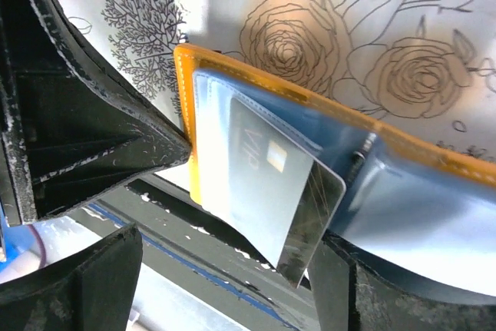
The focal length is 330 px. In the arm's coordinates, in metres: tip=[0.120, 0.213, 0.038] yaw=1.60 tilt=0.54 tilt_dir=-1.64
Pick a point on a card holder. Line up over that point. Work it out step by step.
Card holder: pixel (433, 165)
Going straight down, the gripper lands at: (241, 202)
Gap right in the image ≈ 0.064 m
Gap up in the image ≈ 0.054 m
Image right, in the arm's axes = (cos(yaw), sin(yaw)) = (cos(1.60), sin(1.60)) = (-0.029, 1.000)
Image up, in the arm's axes = (-sin(yaw), cos(yaw)) = (-1.000, -0.029)
Move = gap right · image right + gap up · image up = 0.064 · (-0.029, 1.000) + 0.054 · (-1.000, -0.029) = (-0.056, 0.062) m
Target = tip + move = (0.120, 0.213) + (-0.056, 0.062) = (0.064, 0.275) m
Length of the move = √((-0.056)² + 0.062²) = 0.084 m
Lined up before the move (within 0.02 m)? 0.084 ≥ 0.02, so no
